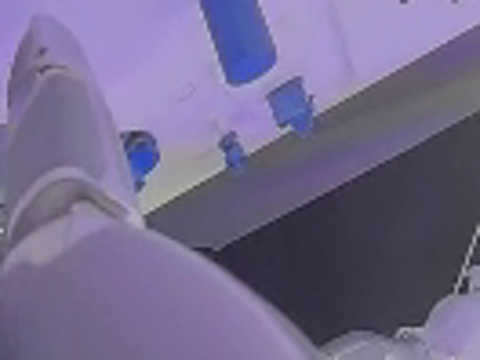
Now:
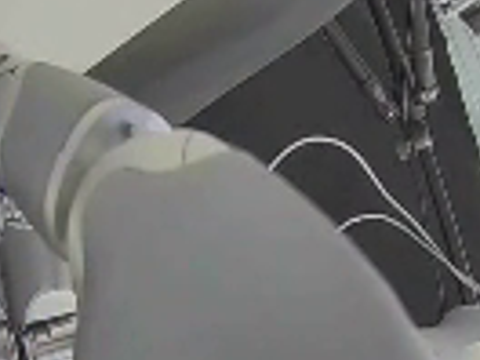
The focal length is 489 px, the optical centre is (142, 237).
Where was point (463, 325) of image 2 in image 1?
out of view
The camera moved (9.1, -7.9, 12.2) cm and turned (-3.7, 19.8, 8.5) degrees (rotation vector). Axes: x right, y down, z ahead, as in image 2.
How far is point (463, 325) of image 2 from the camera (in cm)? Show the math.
In image 1: out of view, so can't triangulate
Depth by eye ≈ 41.3 cm
